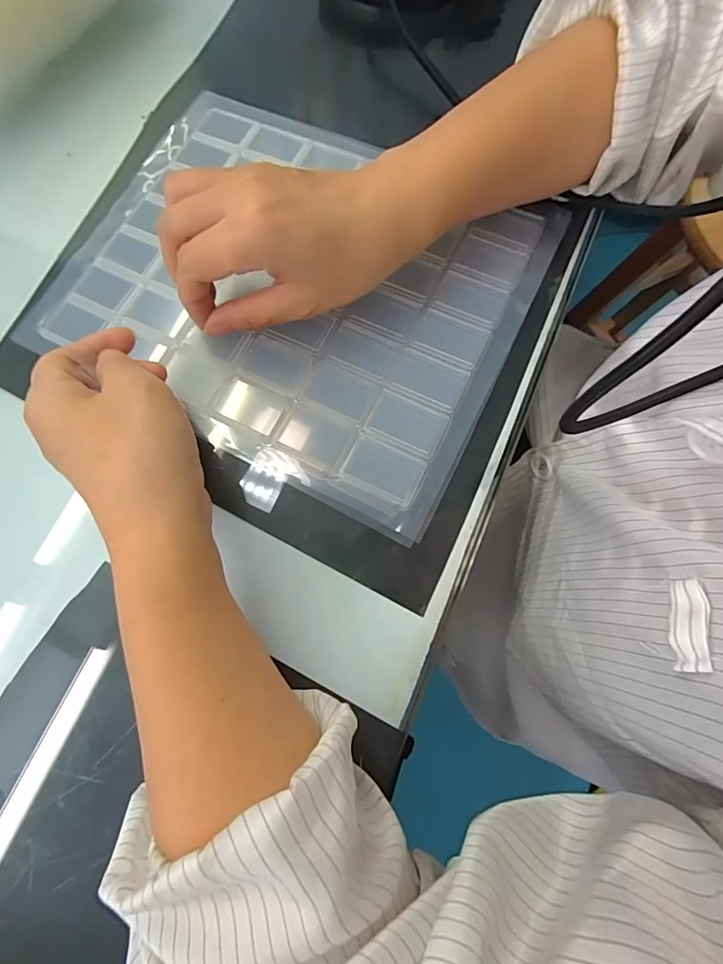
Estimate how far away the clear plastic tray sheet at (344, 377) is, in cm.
26.8
